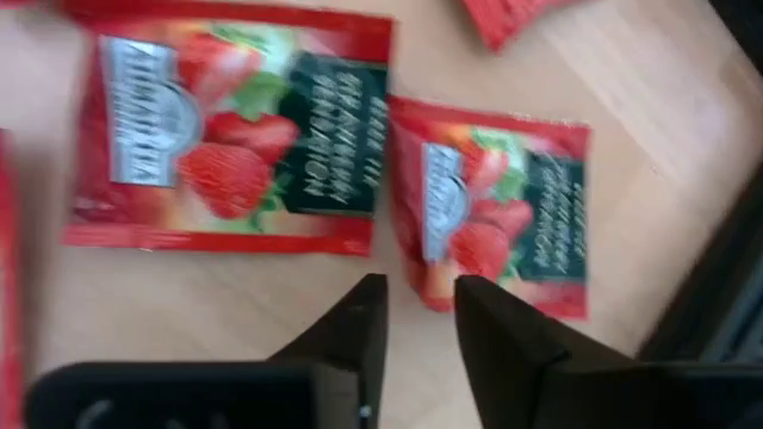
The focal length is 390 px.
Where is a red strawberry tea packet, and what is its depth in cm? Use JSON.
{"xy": [234, 117], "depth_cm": 9.4}
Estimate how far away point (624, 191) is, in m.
0.140
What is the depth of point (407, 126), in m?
0.109
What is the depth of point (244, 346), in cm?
10.8
